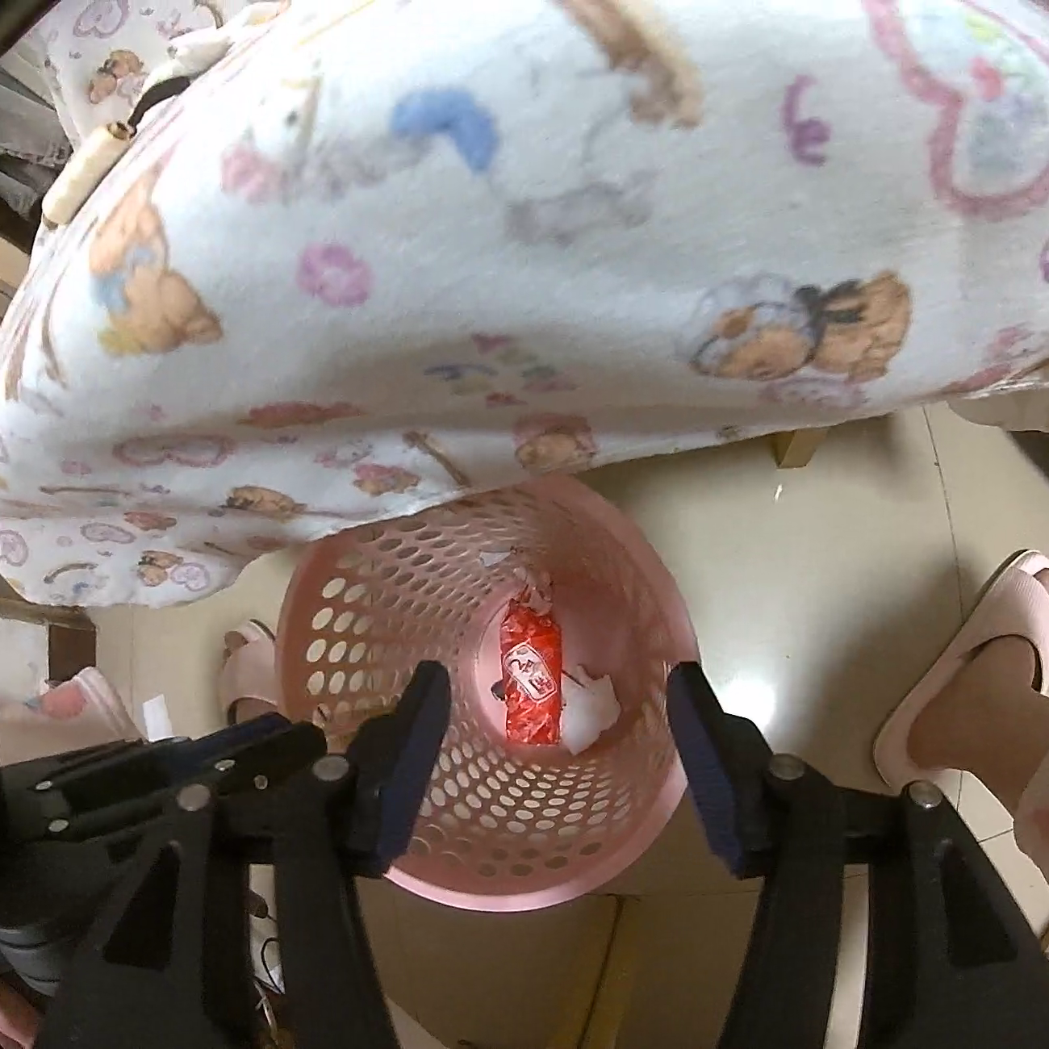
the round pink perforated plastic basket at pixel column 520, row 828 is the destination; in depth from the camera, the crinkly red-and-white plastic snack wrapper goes closer
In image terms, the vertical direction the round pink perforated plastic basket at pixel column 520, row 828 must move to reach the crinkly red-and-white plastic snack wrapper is up.
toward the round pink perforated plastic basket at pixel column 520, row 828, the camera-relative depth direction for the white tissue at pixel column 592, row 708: closer
